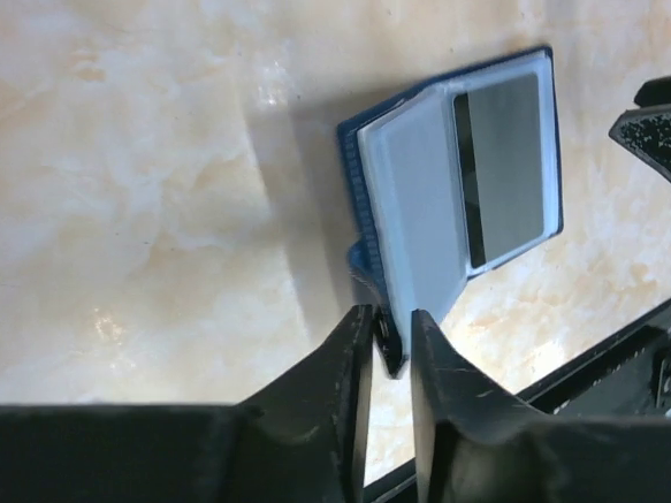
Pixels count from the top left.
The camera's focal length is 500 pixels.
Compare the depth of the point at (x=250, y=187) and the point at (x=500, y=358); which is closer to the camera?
point at (x=250, y=187)
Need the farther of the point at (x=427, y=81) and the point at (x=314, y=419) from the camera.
point at (x=427, y=81)
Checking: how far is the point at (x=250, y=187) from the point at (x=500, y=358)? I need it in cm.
18.9
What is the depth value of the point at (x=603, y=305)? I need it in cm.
33.6
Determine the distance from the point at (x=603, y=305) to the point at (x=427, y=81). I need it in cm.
22.5
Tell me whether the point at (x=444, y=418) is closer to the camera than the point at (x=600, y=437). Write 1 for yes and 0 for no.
0
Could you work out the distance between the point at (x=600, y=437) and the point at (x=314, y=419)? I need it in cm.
4.6
